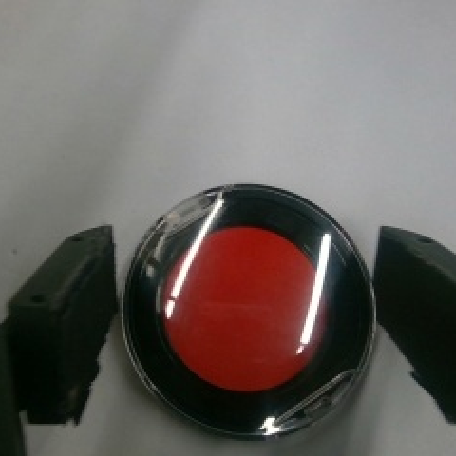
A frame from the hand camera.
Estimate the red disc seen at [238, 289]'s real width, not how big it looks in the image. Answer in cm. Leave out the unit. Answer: 4.0
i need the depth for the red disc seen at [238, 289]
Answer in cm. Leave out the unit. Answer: 10.4
